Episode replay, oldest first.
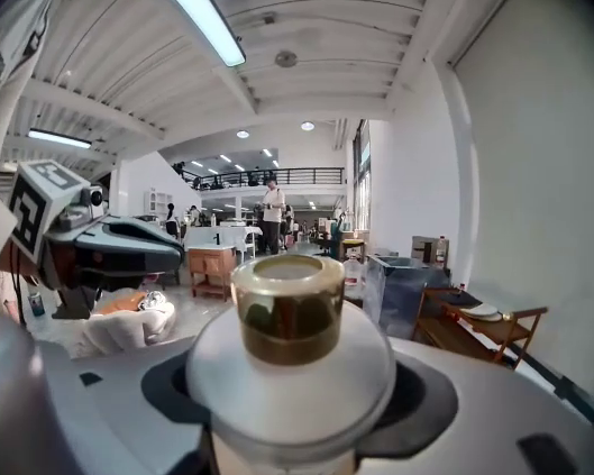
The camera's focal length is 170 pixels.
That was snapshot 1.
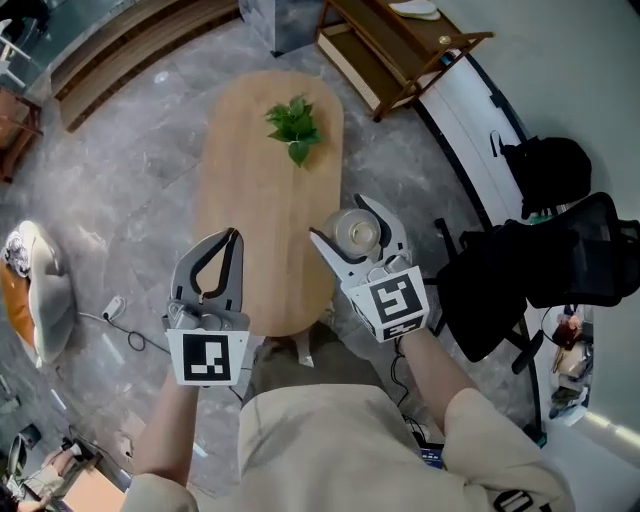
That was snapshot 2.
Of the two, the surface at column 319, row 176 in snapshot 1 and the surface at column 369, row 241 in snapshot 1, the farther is the surface at column 319, row 176 in snapshot 1.
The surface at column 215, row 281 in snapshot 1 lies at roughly 8 ft from the camera.
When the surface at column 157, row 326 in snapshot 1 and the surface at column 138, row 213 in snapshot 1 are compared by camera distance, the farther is the surface at column 138, row 213 in snapshot 1.
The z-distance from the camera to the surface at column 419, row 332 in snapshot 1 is 3 ft.
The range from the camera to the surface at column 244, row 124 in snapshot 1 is 8 ft.
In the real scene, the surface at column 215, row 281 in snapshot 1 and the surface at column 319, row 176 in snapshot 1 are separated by 18 ft, point to point.
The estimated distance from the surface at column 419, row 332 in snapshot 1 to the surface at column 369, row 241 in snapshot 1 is 9 ft.
